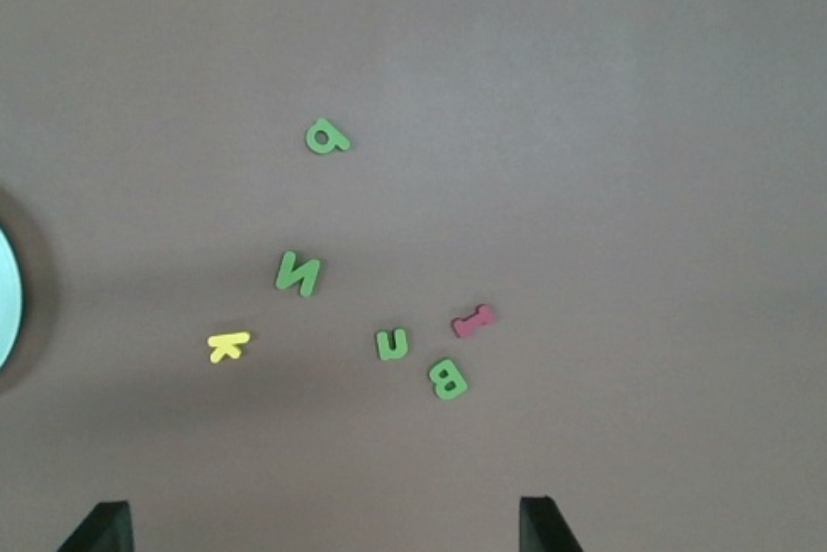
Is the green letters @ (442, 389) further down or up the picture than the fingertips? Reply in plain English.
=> In the picture, the green letters @ (442, 389) appears further up.
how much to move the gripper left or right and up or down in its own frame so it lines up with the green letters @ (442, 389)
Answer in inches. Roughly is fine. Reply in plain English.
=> To center the green letters @ (442, 389) on the tool axis, the gripper moves 3 inches right and 3 inches down.
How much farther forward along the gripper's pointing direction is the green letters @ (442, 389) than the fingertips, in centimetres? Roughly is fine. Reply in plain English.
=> The fingertips would come level with the green letters @ (442, 389) after a forward move of 37 centimetres.
